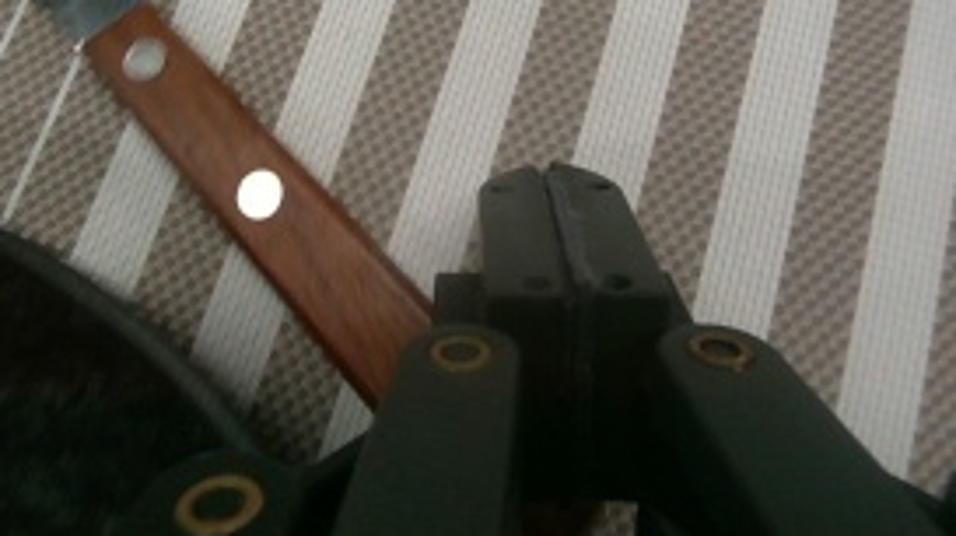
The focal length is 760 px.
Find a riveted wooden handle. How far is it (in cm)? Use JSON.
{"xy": [341, 282], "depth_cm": 8.8}
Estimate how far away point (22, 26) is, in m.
0.123
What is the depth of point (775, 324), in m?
0.109
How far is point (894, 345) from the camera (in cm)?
10.8
